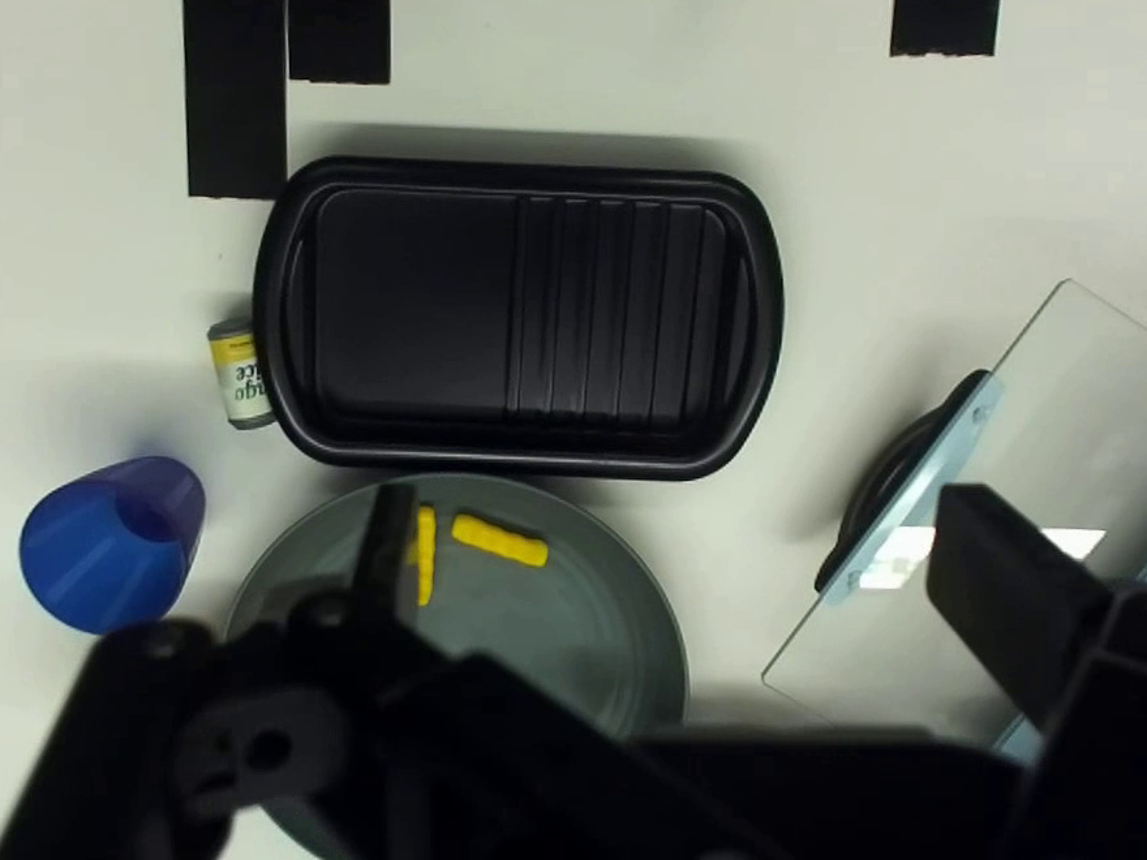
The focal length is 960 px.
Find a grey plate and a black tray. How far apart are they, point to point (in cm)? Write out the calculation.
Grey plate: at (571, 616), depth ~ 53.8 cm
Black tray: at (519, 314), depth ~ 49.9 cm
Offset across the image ~ 17.0 cm
Depth offset = 53.8 - 49.9 = 3.9 cm
Straight-line distance = sqrt(offset across the image**2 + depth offset**2) = sqrt(17.0**2 + 3.9**2) = 17.4 cm
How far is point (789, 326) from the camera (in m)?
0.497
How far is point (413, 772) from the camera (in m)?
0.094
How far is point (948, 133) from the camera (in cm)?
47.1
